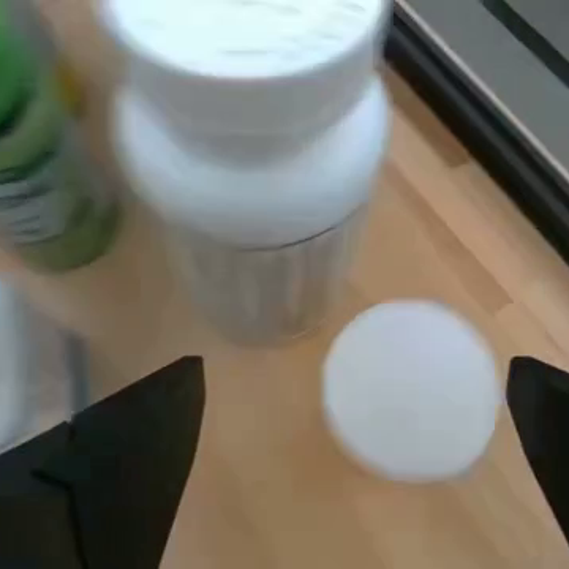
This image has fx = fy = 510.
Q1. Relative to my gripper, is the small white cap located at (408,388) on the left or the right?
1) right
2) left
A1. 1)

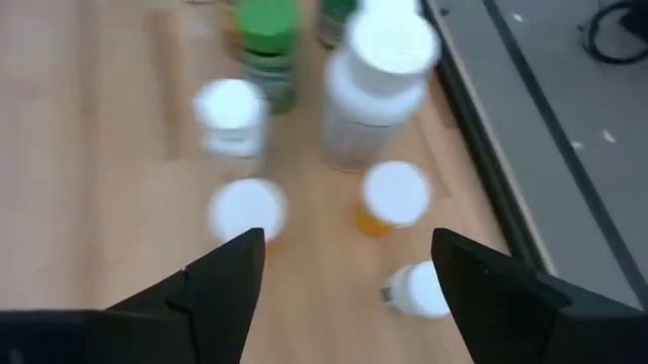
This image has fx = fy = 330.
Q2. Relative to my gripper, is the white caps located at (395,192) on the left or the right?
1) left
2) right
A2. 2)

